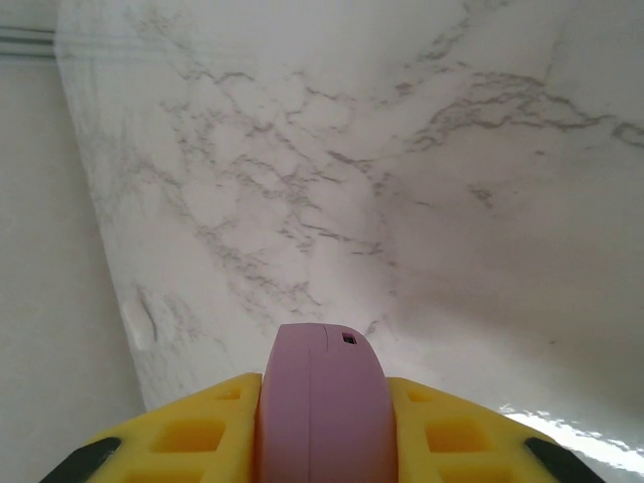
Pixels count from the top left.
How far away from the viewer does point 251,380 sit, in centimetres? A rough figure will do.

I'd estimate 9 centimeters.

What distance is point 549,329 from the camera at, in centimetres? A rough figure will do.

Maybe 9 centimeters.

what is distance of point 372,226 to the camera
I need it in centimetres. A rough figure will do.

Somewhere near 13 centimeters.

